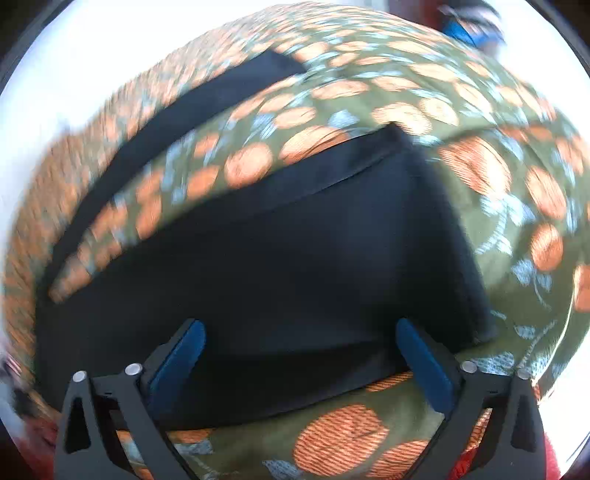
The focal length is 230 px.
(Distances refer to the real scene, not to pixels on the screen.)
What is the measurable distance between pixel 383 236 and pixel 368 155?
4.9 centimetres

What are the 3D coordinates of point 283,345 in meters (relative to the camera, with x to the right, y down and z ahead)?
(-0.007, 0.043, 0.100)

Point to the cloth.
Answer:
(497, 177)

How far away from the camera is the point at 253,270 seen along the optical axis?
4.49 inches

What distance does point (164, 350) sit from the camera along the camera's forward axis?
0.241 feet

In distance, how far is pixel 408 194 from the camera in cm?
10.2

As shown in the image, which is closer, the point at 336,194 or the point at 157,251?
the point at 336,194

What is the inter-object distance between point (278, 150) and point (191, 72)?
1.458 ft

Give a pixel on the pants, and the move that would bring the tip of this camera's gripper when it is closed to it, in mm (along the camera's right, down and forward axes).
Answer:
[277,266], offset (-12, -30, -18)

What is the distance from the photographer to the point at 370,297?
0.316 feet

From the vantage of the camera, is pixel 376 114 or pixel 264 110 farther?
pixel 264 110

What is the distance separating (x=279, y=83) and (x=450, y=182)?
209 millimetres

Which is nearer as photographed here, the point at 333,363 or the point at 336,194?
the point at 333,363

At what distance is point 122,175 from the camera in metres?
0.206

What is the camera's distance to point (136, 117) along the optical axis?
1.123 feet

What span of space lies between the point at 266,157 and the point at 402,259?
0.113 m

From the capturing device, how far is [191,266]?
4.98 inches

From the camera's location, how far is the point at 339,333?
96 millimetres

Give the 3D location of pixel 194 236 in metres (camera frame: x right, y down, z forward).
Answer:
(-0.067, -0.011, 0.135)
